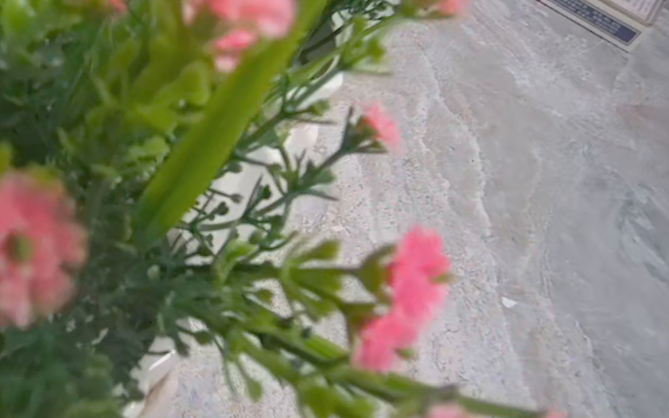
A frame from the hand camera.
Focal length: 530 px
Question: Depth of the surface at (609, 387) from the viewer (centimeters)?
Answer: Maybe 26 centimeters.

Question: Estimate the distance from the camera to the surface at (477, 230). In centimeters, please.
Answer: About 28 centimeters.

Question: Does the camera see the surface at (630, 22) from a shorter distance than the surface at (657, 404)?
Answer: no

